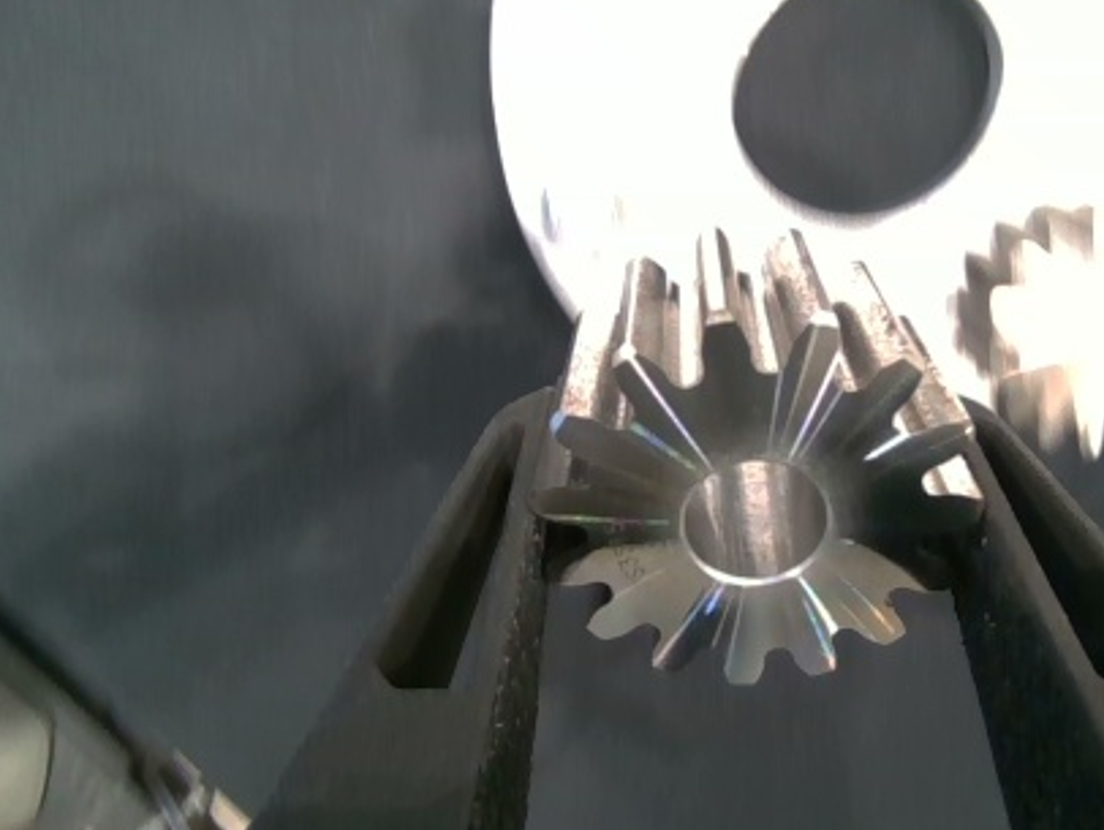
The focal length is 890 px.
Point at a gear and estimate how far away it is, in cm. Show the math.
Position in the image: (762, 425)
Edges: (565, 583), (921, 346)
Span in the image = sqrt((921 - 565)^2 + (583 - 346)^2) = 428 px
Real span ≈ 4.7 cm
Distance from the camera = focal length * real span / span in the image = 890 * 4.7 / 428 = 9.8 cm
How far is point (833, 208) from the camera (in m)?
0.18
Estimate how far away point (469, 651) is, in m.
0.18
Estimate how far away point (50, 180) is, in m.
0.17
